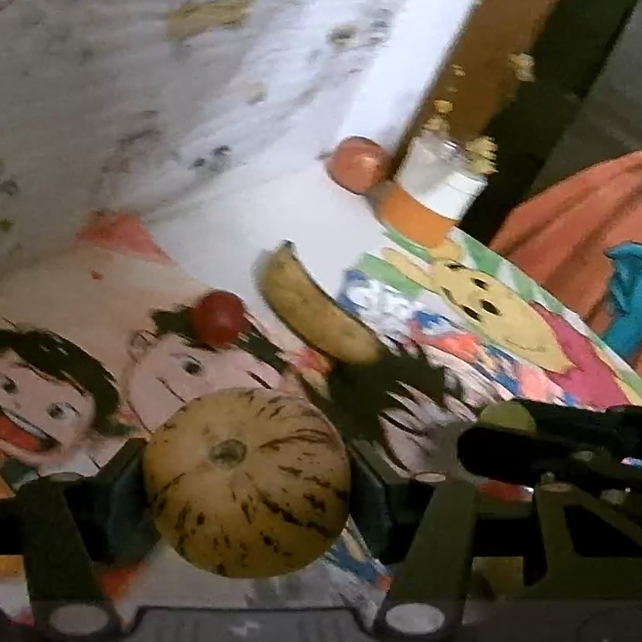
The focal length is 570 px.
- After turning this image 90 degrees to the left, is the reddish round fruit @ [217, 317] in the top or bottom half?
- Bottom
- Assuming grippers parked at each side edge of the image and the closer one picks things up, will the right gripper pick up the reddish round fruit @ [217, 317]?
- No
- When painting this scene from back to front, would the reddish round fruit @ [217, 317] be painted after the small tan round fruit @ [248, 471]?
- No
